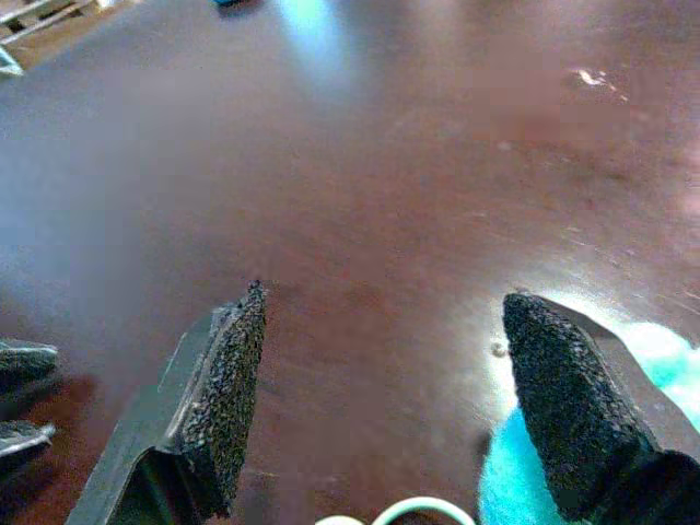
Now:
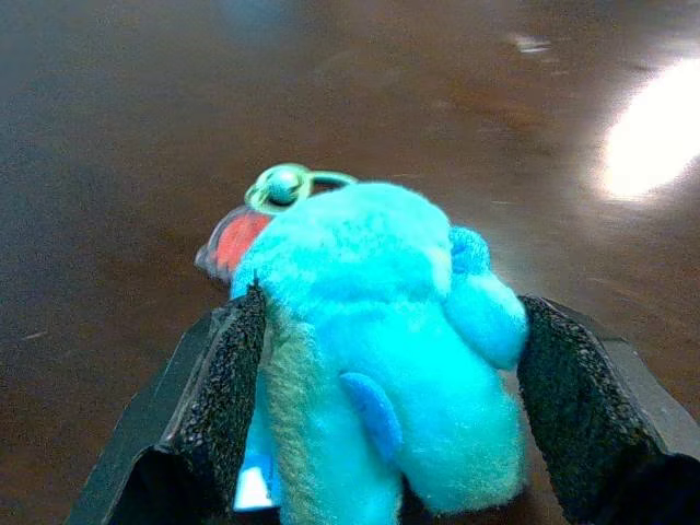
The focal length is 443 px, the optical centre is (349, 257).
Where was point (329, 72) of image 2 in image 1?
[398, 133]
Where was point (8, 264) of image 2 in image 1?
[144, 319]
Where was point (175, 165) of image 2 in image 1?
[269, 228]
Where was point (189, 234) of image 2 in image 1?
[282, 284]
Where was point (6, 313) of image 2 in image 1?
[142, 358]
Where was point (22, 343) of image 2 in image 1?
hidden
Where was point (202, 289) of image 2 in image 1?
[294, 329]
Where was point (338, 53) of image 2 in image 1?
[405, 115]
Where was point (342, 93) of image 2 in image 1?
[410, 149]
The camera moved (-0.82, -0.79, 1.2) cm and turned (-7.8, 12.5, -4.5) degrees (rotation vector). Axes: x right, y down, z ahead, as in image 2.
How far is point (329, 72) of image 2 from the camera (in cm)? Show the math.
In image 1: (398, 133)
Lens distortion: small
With the camera's turn undone = (398, 133) rotated by (7.8, -12.5, 4.5) degrees = (313, 66)
Disparity in x = 313 − 329 = -16 px
Pixels from centre = 313 − 349 = -36 px
Depth = (focal length × move right − pixels from centre × move ahead) / disparity = (443 × (-0.82) − (-36) × 1.2) / (-16) = (-363.26 − (-43.2)) / (-16) = -320.06 / (-16) = 20.0 cm
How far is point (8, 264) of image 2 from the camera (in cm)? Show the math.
In image 1: (144, 319)
Lens distortion: small
With the camera's turn undone = (144, 319) rotated by (7.8, -12.5, 4.5) degrees = (11, 240)
Disparity in y = 240 − 264 = -24 px
Pixels from centre = 240 − 257 = -17 px
Depth = (focal length × move down − pixels from centre × move ahead) / disparity = (443 × (-0.79) − (-17) × 1.2) / (-24) = (-349.97 − (-20.4)) / (-24) = -329.57 / (-24) = 13.7 cm
